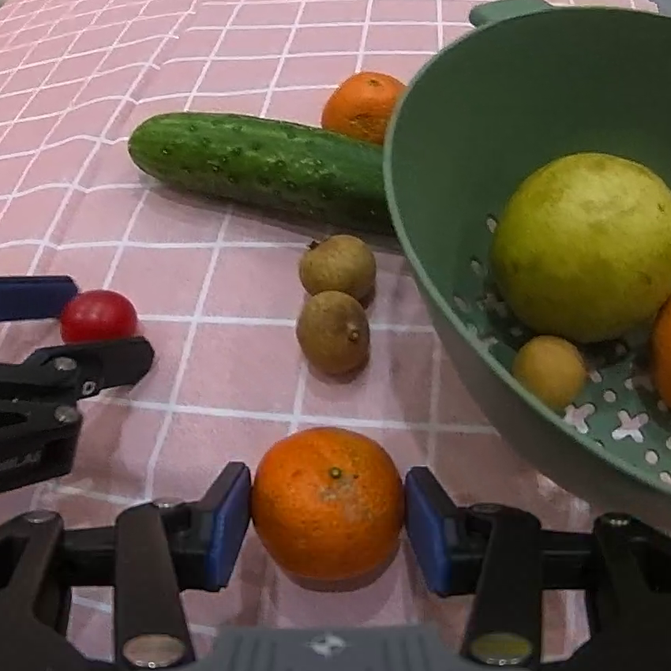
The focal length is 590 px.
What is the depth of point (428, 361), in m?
0.208
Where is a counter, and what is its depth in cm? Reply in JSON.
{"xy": [39, 69], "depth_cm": 38.1}
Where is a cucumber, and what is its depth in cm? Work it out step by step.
Pixel: (260, 168)
Edge pixels: (257, 210), (275, 120)
Span in the image = sqrt((275 - 257)**2 + (210 - 120)**2) = 92 px
True span ~ 3.9 cm
Depth = focal length * true span / span in the image = 590 * 3.9 / 92 = 25.0 cm
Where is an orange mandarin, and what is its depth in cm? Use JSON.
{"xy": [328, 504], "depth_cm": 12.9}
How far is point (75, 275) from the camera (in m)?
0.254
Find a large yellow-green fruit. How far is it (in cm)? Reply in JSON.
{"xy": [591, 247], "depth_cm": 16.2}
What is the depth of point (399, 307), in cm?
22.3
